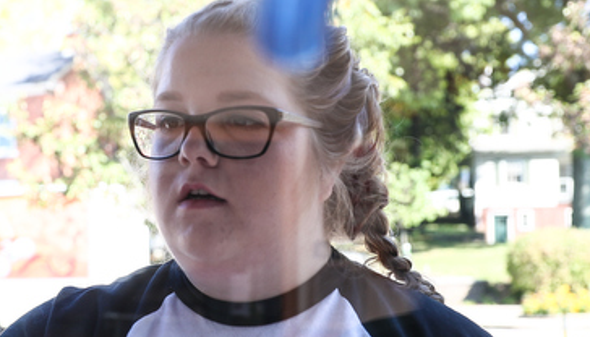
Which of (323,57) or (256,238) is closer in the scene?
(323,57)

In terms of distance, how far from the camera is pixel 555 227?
11.3 meters

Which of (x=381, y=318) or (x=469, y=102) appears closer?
(x=381, y=318)

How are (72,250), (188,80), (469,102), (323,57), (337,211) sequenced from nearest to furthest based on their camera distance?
1. (323,57)
2. (188,80)
3. (337,211)
4. (72,250)
5. (469,102)

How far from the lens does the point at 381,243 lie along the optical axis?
1099 millimetres

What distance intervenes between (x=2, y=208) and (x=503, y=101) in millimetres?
10373

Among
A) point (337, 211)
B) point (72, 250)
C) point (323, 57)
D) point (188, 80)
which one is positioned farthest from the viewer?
point (72, 250)

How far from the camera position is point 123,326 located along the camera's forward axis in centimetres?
87

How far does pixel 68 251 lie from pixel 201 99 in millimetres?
674

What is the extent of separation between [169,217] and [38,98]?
34 cm

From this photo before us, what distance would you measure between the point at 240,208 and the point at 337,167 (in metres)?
0.17

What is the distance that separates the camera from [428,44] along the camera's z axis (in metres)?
7.97

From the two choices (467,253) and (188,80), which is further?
(467,253)

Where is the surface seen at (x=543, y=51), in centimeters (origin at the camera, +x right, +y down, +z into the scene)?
(163, -77, 650)

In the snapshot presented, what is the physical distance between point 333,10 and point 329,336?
16.4 inches

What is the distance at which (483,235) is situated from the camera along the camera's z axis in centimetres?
1165

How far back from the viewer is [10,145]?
3.30ft

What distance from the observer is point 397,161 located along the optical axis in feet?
9.82

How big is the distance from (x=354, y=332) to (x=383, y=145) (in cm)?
32

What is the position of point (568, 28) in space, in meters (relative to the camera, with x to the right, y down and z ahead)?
(1.66, -0.86, 6.07)

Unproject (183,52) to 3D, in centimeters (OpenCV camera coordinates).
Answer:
(-10, -10, 81)

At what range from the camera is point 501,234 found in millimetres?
11798

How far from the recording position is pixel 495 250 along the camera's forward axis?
1051cm
